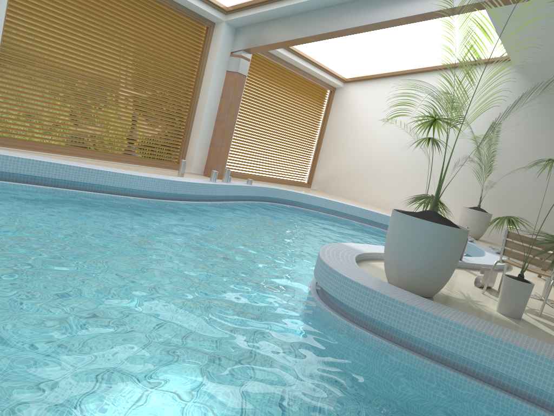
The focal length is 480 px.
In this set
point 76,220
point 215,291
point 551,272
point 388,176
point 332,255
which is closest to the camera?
point 215,291

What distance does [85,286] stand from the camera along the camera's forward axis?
3.16 metres

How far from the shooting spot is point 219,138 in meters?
9.83

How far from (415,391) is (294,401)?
855 mm

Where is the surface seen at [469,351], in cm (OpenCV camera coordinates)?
(128, 95, 319)

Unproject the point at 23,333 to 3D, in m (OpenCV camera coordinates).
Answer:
(-1.25, 0.62, 2.37)

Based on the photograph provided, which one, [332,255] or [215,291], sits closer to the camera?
[215,291]

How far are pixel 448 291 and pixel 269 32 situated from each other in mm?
6488

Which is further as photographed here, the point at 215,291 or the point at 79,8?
the point at 79,8

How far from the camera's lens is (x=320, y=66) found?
12404mm

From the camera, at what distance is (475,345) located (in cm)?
317

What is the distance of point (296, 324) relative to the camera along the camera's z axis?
11.2 ft

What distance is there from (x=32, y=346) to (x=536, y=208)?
1131cm

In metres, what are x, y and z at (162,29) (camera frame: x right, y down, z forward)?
(-2.10, -3.26, 8.77)

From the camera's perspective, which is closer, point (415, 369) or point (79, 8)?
point (415, 369)

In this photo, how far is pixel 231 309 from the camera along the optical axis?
11.2 ft

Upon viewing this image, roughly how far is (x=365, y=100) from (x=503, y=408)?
37.5 feet

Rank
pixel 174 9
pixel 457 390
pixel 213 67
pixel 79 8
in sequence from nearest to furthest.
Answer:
pixel 457 390, pixel 79 8, pixel 174 9, pixel 213 67

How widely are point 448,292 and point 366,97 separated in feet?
32.0

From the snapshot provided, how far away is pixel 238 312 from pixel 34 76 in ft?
18.9

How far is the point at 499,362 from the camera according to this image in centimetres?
310

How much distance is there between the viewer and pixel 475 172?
1068 centimetres

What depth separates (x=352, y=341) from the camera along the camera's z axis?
336cm
